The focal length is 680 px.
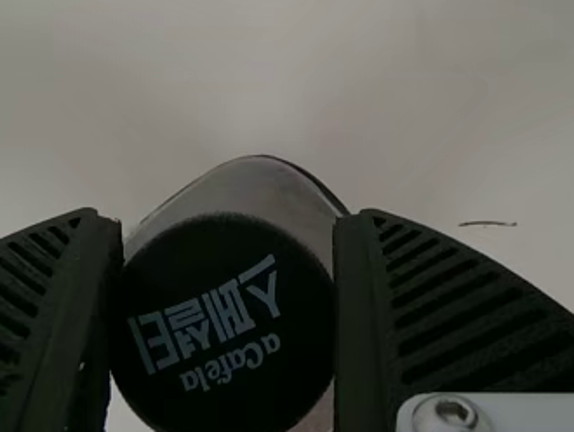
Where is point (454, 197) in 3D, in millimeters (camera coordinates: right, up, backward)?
(68, 8, -277)

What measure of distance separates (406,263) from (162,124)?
194mm

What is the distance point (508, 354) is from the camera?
8.7 cm

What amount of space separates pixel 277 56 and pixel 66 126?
3.70 inches

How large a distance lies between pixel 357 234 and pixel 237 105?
0.175 m

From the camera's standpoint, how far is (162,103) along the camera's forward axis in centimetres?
28.4

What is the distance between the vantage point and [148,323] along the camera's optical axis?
0.115 meters

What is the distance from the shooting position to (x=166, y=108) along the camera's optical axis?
0.284 m

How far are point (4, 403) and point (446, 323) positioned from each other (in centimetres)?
5.7

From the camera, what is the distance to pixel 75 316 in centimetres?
9.6

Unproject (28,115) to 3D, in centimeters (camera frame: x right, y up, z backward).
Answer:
(-11.0, 4.3, -28.5)

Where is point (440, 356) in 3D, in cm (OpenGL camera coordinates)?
(2.0, -1.8, -8.8)

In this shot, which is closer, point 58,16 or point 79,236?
point 79,236

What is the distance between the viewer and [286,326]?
0.115m

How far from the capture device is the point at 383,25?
283mm

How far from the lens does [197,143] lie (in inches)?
11.10

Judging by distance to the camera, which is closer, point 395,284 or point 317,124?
point 395,284

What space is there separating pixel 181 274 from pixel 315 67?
18.5cm

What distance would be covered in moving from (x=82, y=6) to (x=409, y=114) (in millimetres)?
148

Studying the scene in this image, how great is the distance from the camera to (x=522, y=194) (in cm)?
27.6
